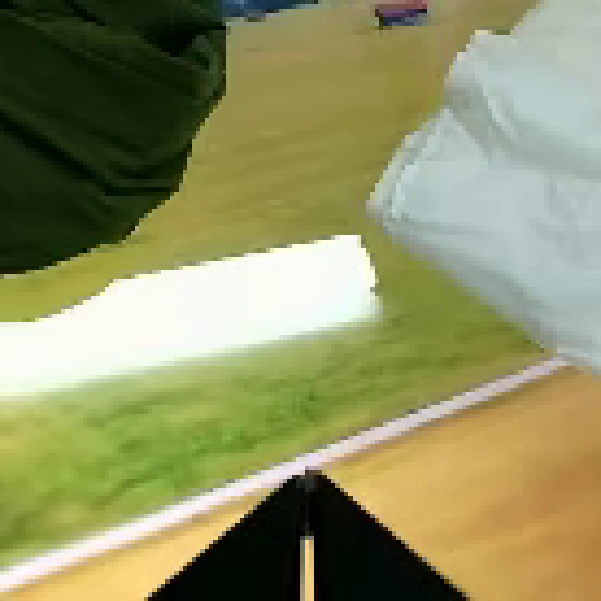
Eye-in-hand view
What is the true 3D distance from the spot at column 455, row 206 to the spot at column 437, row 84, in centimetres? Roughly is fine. 9 centimetres.
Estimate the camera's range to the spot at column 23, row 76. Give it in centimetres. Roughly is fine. 50 centimetres.
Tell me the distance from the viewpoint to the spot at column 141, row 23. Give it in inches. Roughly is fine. 23 inches.
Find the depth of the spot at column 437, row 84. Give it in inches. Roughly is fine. 26 inches.
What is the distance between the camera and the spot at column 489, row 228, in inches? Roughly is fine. 24 inches.
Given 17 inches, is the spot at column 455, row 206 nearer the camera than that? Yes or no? No.
